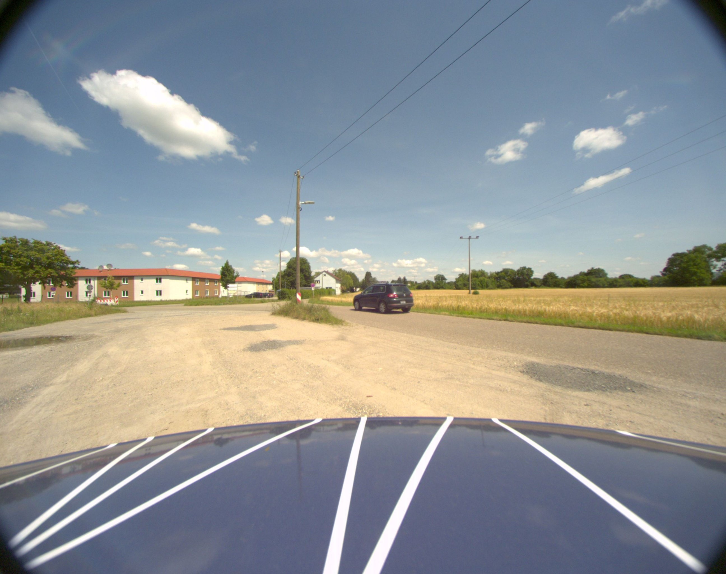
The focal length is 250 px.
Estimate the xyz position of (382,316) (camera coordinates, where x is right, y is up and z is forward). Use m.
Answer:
(0.94, -1.38, 13.29)

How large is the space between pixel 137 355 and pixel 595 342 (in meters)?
12.1

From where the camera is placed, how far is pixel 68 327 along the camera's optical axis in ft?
45.1

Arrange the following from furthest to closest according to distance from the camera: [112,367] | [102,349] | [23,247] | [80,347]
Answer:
[23,247] > [80,347] > [102,349] > [112,367]

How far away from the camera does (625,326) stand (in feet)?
27.9

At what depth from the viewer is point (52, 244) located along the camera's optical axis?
37.3 metres

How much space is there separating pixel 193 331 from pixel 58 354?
3.79 m

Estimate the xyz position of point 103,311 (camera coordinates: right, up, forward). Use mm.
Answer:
(-22034, -1854, 21501)

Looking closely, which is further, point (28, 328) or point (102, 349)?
point (28, 328)

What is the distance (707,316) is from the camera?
7497 millimetres

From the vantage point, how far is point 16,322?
12938 mm

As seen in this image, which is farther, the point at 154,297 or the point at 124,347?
the point at 154,297

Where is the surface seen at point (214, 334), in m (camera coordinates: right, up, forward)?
(-5.70, -1.70, 9.70)

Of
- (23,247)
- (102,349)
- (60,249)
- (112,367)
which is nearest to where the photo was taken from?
(112,367)

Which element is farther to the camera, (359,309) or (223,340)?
(359,309)

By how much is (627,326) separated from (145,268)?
254 feet

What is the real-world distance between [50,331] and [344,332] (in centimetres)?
1448

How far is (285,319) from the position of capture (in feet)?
44.3

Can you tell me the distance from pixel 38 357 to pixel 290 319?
8089mm

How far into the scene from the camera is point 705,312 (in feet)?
27.6

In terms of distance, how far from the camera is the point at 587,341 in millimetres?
6728

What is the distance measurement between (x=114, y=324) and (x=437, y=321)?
58.4 feet

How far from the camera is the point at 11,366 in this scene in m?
6.20
